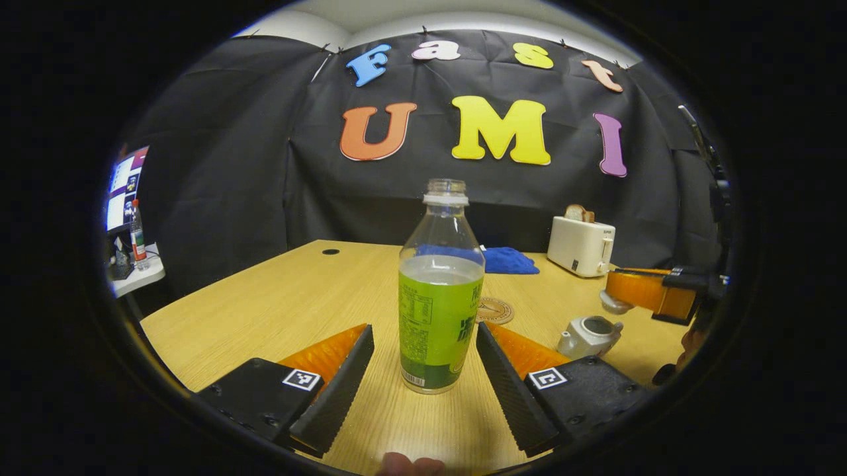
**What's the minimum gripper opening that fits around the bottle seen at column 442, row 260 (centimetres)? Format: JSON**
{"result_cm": 4.7}

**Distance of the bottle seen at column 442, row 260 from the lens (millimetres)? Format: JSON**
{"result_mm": 111}

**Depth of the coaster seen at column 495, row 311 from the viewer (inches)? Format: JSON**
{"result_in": 11.2}

